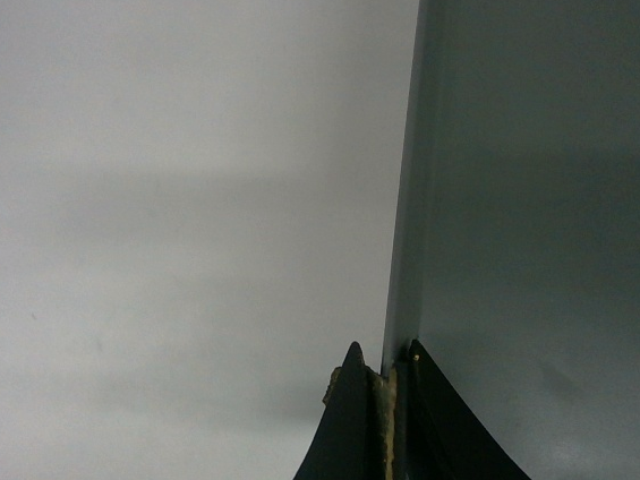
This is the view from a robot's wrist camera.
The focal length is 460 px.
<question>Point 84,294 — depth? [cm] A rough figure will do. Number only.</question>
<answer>20</answer>
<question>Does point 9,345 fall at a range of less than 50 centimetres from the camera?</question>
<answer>Yes.</answer>
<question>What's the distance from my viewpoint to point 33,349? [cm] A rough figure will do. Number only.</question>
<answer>21</answer>
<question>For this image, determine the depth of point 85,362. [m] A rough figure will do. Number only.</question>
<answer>0.20</answer>
